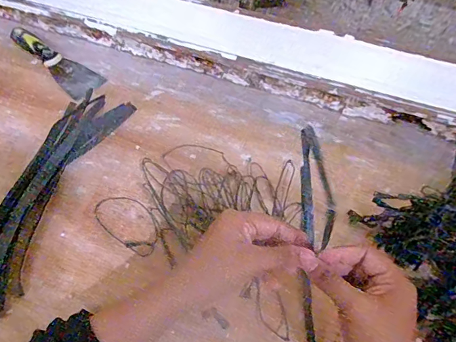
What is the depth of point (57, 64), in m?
0.603
